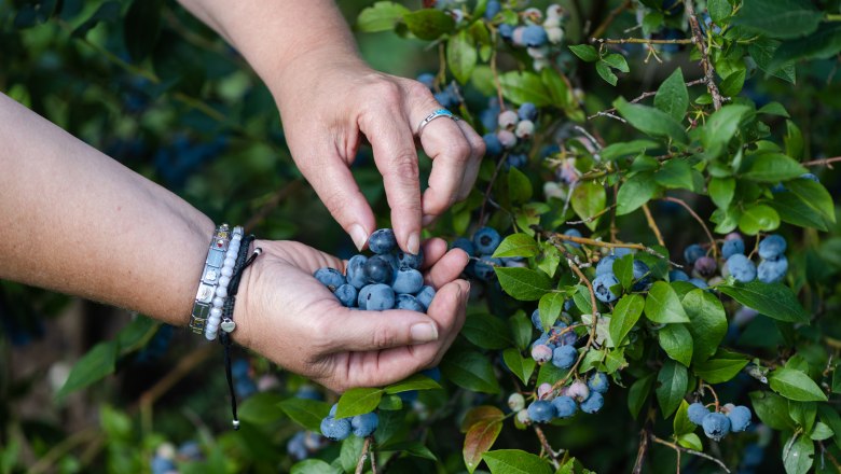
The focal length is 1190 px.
What's the span of the white beaded bracelet along its longest direction? Measure in mm. Just the number. Answer: 63
What does the green leaf at (768, 300) measure lengthwise? Measure in mm. Just the number. Answer: 48
Find the depth of the white beaded bracelet. Measure in mm. Just the number. Answer: 639
